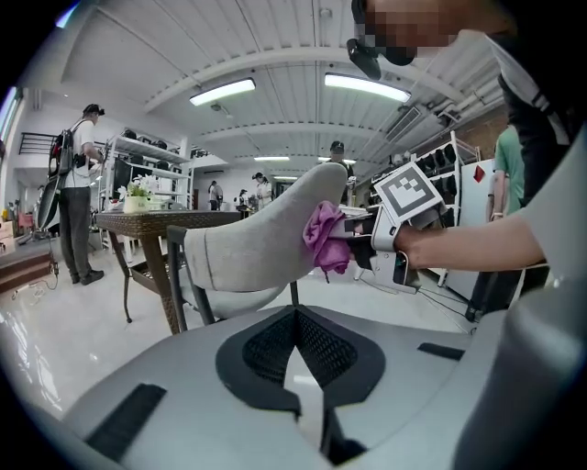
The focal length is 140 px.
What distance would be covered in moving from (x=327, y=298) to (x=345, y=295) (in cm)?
19.2

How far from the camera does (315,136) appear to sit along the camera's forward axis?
3420 mm

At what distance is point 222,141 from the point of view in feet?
12.10

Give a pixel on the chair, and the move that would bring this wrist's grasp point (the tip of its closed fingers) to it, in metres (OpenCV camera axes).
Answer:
(260, 247), offset (-0.063, -0.034, 0.119)

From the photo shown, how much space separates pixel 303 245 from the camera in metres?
0.28

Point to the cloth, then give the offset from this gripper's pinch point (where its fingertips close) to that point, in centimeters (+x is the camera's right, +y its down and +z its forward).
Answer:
[326,240], offset (5.5, -4.5, 15.0)

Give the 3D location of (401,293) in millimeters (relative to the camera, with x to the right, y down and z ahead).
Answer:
(1145, 610, 1186)

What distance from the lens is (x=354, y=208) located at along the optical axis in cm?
132.8

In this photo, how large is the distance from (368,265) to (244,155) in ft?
19.60

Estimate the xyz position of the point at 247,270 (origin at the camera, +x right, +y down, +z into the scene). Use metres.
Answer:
(-0.081, 0.061, 0.232)

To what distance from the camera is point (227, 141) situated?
3.72 meters

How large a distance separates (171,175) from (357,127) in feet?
15.01

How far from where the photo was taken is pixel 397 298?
3.594ft

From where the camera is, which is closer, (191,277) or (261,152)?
(191,277)

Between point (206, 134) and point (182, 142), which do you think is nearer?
point (182, 142)

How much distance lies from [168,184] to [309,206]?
222.84 inches

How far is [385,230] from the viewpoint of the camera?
154mm

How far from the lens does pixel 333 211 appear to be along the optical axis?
0.824ft

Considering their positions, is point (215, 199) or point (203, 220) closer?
point (203, 220)
